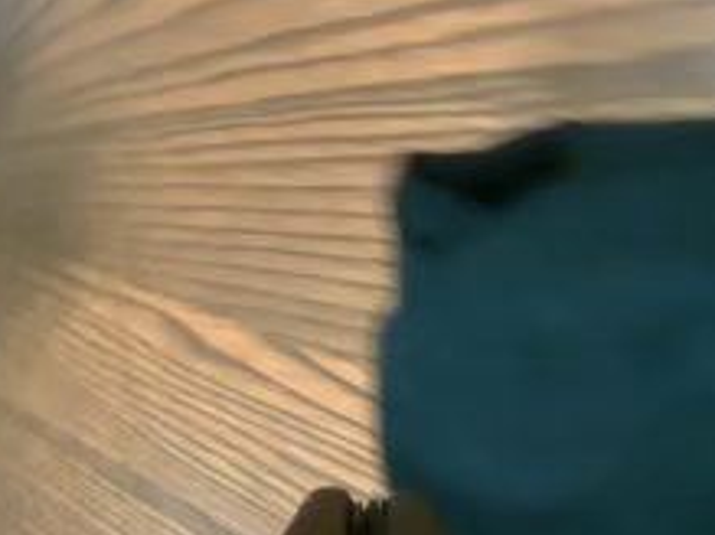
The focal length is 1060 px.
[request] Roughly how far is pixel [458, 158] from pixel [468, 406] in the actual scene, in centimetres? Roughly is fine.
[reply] Straight line: 7 cm.
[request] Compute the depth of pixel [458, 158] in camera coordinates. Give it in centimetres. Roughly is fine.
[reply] It's roughly 29 cm from the lens.
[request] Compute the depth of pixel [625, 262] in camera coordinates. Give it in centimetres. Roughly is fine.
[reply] About 25 cm.
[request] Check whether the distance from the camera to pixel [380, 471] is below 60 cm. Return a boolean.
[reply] True
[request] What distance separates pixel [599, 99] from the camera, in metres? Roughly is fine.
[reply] Estimated at 0.26 m.
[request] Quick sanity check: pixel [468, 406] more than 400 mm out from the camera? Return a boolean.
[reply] False
